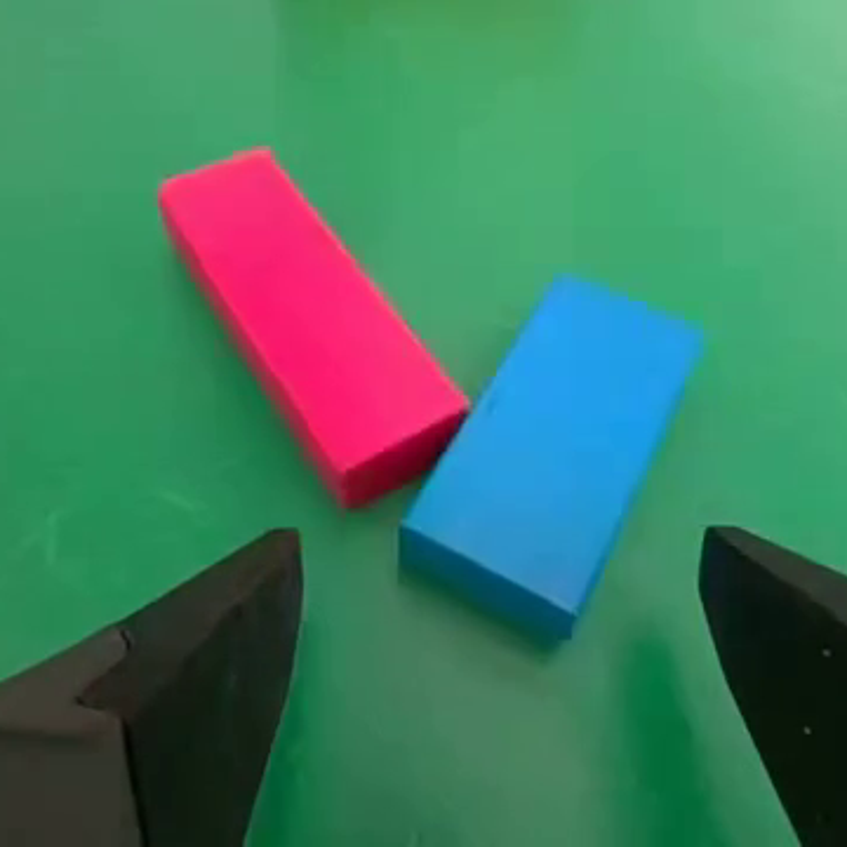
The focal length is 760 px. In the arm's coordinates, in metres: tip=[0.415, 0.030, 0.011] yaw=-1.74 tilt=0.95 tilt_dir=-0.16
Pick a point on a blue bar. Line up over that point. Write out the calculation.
Blue bar: at (556, 452)
Going straight down, the gripper lands at: (498, 564)
Error right in the picture: about 0.010 m
Error up in the picture: about 0.019 m
Picture right, in the arm's axes = (cos(yaw), sin(yaw)) = (cos(-1.74), sin(-1.74)) = (-0.168, -0.986)
Picture up, in the arm's axes = (-sin(yaw), cos(yaw)) = (0.986, -0.168)
Move = error right * picture right + error up * picture up = 0.010 * (-0.168, -0.986) + 0.019 * (0.986, -0.168) = (0.017, -0.013) m
Target = tip + move = (0.415, 0.030) + (0.017, -0.013) = (0.432, 0.017) m
Distance to move = sqrt(0.017^2 + (-0.013)^2) = 0.021 m
Lined up before the move (within 0.02 m)? 0.021 >= 0.02, so no
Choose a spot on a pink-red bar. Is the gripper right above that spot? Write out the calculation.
Pink-red bar: at (309, 318)
Going straight down, the gripper lands at: (498, 564)
Error right in the picture: about -0.031 m
Error up in the picture: about 0.046 m
Picture right, in the arm's axes = (cos(yaw), sin(yaw)) = (cos(-1.74), sin(-1.74)) = (-0.168, -0.986)
Picture up, in the arm's axes = (-sin(yaw), cos(yaw)) = (0.986, -0.168)
Move = error right * picture right + error up * picture up = -0.031 * (-0.168, -0.986) + 0.046 * (0.986, -0.168) = (0.051, 0.023) m
Target = tip + move = (0.415, 0.030) + (0.051, 0.023) = (0.466, 0.053) m
Distance to move = sqrt(0.051^2 + 0.023^2) = 0.056 m
Lined up (within 0.02 m)? 0.056 >= 0.02, so no
